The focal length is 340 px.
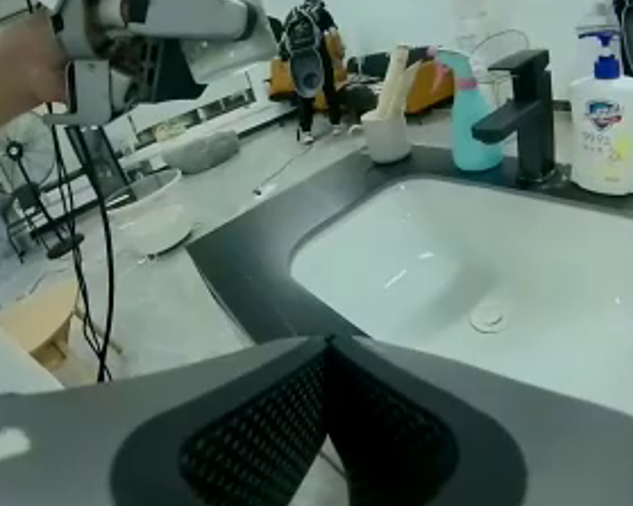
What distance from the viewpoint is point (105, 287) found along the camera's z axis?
86.51 inches

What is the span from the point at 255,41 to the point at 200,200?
297.6 centimetres

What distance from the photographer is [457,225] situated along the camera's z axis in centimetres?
50.1

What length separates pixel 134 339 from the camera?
5.594 ft

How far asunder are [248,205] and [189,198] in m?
0.845

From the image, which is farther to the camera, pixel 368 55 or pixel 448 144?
pixel 368 55

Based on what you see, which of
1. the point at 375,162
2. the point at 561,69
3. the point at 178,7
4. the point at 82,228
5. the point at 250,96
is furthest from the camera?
the point at 250,96

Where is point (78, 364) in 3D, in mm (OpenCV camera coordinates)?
(-885, 448, 1171)

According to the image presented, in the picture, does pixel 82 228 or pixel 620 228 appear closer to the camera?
pixel 620 228

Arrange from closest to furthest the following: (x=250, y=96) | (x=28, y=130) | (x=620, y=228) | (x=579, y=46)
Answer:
(x=620, y=228) < (x=579, y=46) < (x=28, y=130) < (x=250, y=96)

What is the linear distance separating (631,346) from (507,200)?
258 millimetres

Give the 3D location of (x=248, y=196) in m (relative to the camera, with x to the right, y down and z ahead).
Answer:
(-0.553, -0.446, 2.720)

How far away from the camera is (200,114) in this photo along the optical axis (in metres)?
4.459

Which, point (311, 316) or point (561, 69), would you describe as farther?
point (561, 69)

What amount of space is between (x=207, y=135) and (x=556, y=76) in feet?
11.786

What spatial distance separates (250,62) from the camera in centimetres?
19.3

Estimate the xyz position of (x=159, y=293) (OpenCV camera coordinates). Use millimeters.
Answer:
(-916, 261, 1971)

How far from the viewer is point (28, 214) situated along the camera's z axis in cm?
317.1

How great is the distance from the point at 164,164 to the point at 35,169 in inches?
59.23

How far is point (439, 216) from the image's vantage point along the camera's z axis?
1.722ft

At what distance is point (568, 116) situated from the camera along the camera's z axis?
2115 mm

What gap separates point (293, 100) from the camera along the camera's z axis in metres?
4.460

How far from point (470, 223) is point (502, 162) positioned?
126 mm
